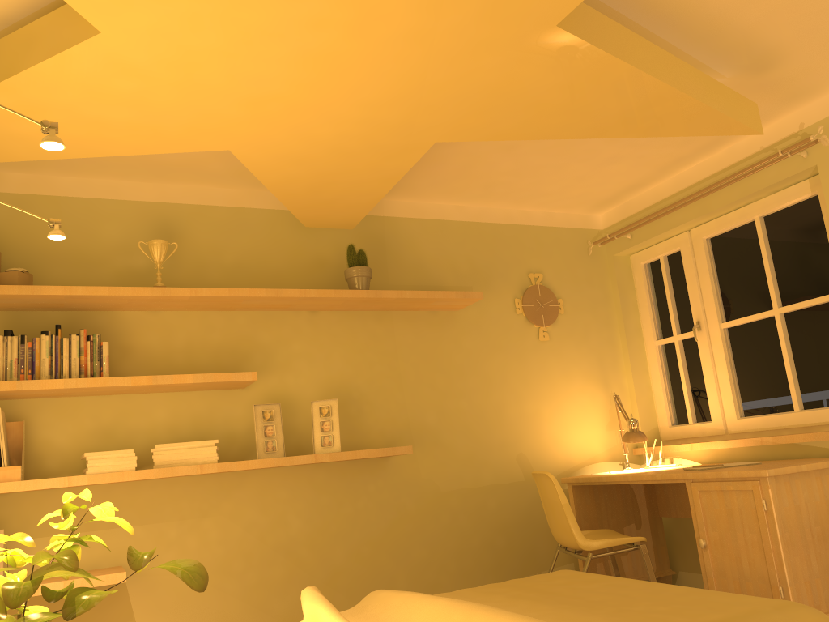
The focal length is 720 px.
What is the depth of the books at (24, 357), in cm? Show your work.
Opposite edges: (24, 334), (23, 380)
Actual span: about 19.4 cm
Span in the image = sqrt((24 - 23)^2 + (380 - 334)^2) = 46 px
Distance from the camera = focal length * actual span / span in the image = 720 * 19.4 / 46 = 303.7 cm
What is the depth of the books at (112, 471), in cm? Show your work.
Opposite edges: (84, 472), (135, 469)
Actual span: about 22.4 cm
Span in the image = sqrt((135 - 84)^2 + (472 - 469)^2) = 51 px
Distance from the camera = focal length * actual span / span in the image = 720 * 22.4 / 51 = 316.2 cm
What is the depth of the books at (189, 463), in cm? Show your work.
Opposite edges: (153, 465), (218, 461)
Actual span: about 29.2 cm
Span in the image = sqrt((218 - 153)^2 + (465 - 461)^2) = 65 px
Distance from the camera = focal length * actual span / span in the image = 720 * 29.2 / 65 = 323.4 cm
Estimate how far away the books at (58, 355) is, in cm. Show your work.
Opposite edges: (58, 324), (57, 378)
Actual span: about 23.9 cm
Span in the image = sqrt((58 - 57)^2 + (378 - 324)^2) = 54 px
Distance from the camera = focal length * actual span / span in the image = 720 * 23.9 / 54 = 318.7 cm
